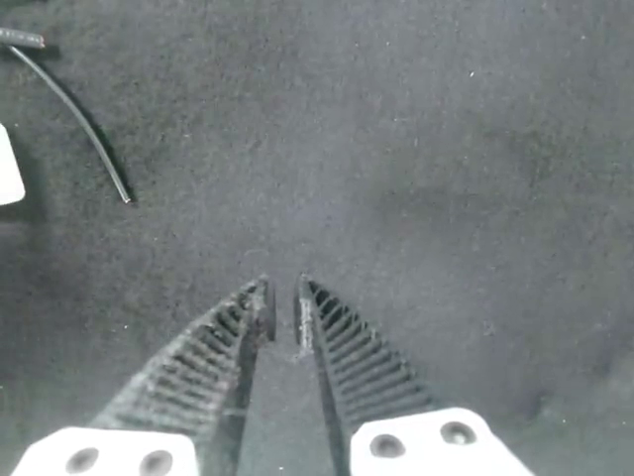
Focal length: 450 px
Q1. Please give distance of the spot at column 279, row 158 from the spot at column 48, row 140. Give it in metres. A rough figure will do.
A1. 0.09 m

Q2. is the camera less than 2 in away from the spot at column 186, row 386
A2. No

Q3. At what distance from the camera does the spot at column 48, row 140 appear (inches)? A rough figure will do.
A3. 7 in

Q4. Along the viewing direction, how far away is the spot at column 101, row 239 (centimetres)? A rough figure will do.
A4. 18 cm

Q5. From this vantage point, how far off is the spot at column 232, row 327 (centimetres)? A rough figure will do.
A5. 11 cm

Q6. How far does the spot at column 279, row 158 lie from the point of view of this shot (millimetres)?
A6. 174 mm

